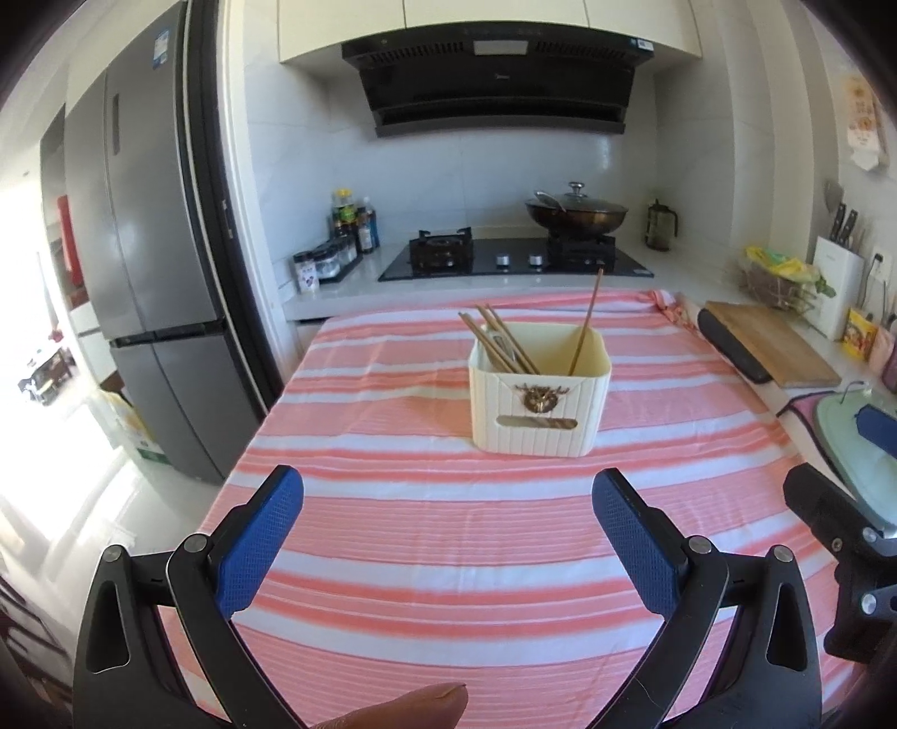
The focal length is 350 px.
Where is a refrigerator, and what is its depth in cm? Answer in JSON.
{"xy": [166, 282], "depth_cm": 75.0}
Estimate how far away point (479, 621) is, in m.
0.252
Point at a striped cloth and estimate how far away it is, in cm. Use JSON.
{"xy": [431, 560], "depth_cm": 31.1}
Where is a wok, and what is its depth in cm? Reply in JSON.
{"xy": [574, 213], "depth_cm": 80.2}
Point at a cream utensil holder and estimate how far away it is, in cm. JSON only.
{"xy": [549, 414], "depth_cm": 37.5}
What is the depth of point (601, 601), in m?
0.247
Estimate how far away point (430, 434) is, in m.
0.465
